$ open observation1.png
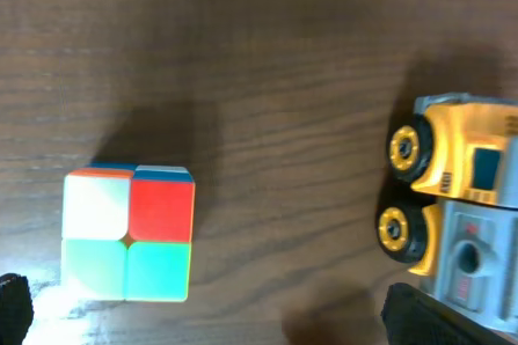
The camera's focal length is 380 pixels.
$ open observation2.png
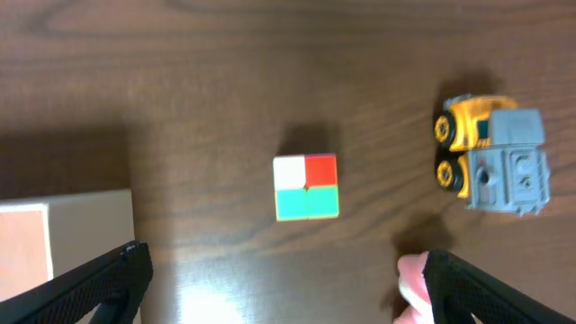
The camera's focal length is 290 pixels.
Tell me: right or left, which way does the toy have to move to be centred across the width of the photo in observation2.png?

left

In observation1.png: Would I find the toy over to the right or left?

left

